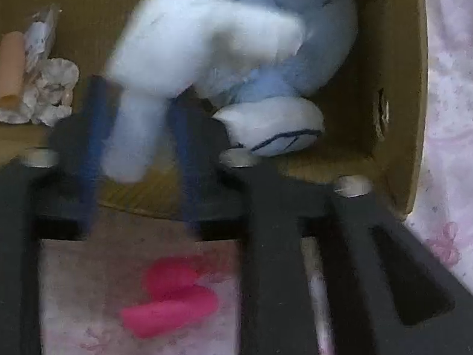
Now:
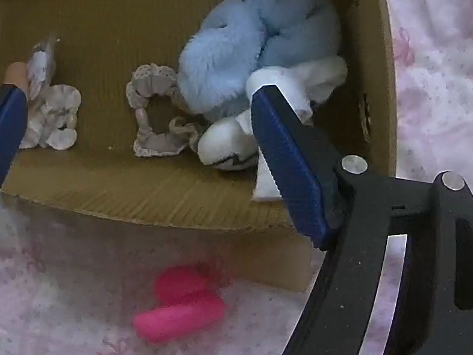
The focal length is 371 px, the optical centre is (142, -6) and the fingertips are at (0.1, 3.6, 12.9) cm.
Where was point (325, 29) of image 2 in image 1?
[341, 20]
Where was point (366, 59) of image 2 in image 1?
[388, 55]
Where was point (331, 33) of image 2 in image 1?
[347, 25]
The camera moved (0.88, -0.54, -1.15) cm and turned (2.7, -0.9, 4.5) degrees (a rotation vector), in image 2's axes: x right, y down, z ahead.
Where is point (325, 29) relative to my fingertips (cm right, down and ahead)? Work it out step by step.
Same point in image 1: (341, 20)
Lens distortion: too large to triangulate
Estimated depth: about 17.0 cm
Right of the camera: about 9.2 cm
Down from the camera: about 1.7 cm
Offset = (right, down, depth) - fingertips = (9.2, 1.7, 17.0) - (0.1, 3.6, 12.9) = (9.1, -1.9, 4.1) cm
If I closed now, would that point be between the fingertips? no
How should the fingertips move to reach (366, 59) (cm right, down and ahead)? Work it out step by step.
Same point in image 1: (388, 55)
Lens distortion: too large to triangulate
Estimated depth: about 13.2 cm
Right of the camera: about 9.3 cm
Down from the camera: about 2.7 cm
Offset = (right, down, depth) - fingertips = (9.3, 2.7, 13.2) - (0.1, 3.6, 12.9) = (9.2, -0.9, 0.3) cm
If I closed now, would that point be between the fingertips? no
